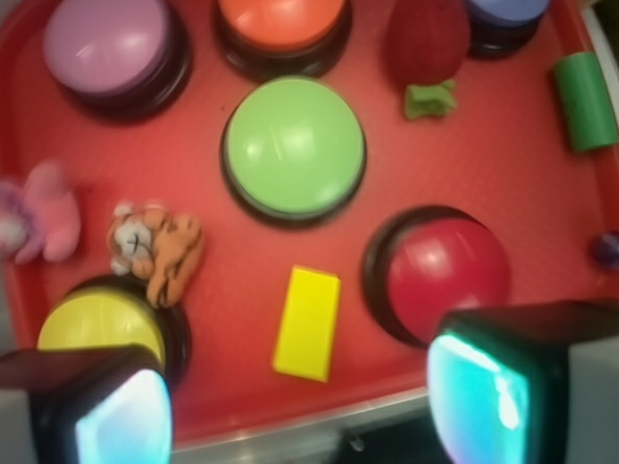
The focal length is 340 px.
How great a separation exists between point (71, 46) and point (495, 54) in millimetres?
269

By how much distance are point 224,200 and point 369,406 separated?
159 millimetres

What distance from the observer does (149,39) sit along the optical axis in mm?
181

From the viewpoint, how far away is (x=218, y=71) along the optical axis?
0.22m

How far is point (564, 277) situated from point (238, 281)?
23.0cm

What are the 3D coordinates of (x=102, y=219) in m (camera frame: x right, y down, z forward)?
(-0.129, -0.008, 0.206)

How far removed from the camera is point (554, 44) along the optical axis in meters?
0.25

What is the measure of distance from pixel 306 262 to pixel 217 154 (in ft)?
0.29

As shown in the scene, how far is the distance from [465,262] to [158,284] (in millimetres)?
170

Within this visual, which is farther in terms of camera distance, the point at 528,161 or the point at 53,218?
the point at 528,161

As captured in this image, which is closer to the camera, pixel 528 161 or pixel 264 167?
pixel 264 167

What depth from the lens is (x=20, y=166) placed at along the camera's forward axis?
0.20m

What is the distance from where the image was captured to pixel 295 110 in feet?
0.59

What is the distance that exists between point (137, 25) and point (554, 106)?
0.28 meters

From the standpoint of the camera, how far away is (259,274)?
0.701ft

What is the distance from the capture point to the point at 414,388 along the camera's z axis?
215 mm

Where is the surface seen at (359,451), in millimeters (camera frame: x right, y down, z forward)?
(32, 138, 206)

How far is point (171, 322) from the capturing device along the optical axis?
0.620 feet

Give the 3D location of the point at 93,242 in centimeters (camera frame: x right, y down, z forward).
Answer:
(-13.4, 0.6, 20.5)

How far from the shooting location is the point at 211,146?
0.695ft
